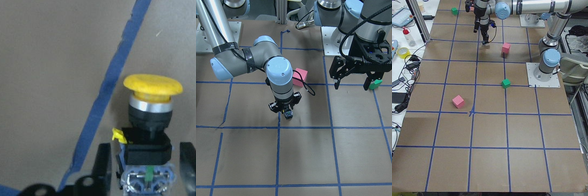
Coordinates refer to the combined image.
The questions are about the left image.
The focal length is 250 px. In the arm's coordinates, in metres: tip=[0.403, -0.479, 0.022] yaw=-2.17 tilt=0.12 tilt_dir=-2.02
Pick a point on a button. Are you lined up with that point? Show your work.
Button: at (152, 110)
Spot straight below the gripper: (145, 157)
Gap right in the picture ≈ 0.004 m
Gap up in the picture ≈ 0.031 m
Picture right, in the arm's axes = (cos(yaw), sin(yaw)) = (cos(-2.17), sin(-2.17)) = (-0.564, -0.826)
Picture up, in the arm's axes = (-sin(yaw), cos(yaw)) = (0.826, -0.564)
Move = gap right × picture right + gap up × picture up = 0.004 × (-0.564, -0.826) + 0.031 × (0.826, -0.564) = (0.023, -0.021) m
Target = tip + move = (0.403, -0.479) + (0.023, -0.021) = (0.426, -0.500) m
Distance to move = √(0.023² + (-0.021)²) = 0.031 m
Lined up (within 0.02 m)? 0.031 ≥ 0.02, so no
